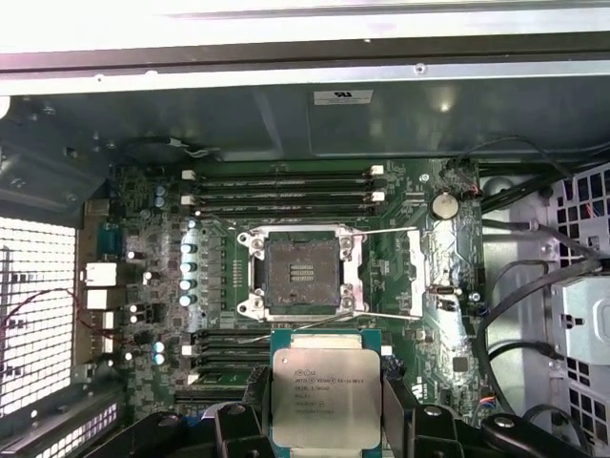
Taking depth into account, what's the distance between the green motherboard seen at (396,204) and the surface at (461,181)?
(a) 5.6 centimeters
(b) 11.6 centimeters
(a) 5.6 centimeters
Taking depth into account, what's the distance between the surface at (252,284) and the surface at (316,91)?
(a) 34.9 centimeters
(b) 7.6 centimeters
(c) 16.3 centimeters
(c) 16.3 centimeters
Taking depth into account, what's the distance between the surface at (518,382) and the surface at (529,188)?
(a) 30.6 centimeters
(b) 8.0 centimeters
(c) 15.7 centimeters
(c) 15.7 centimeters
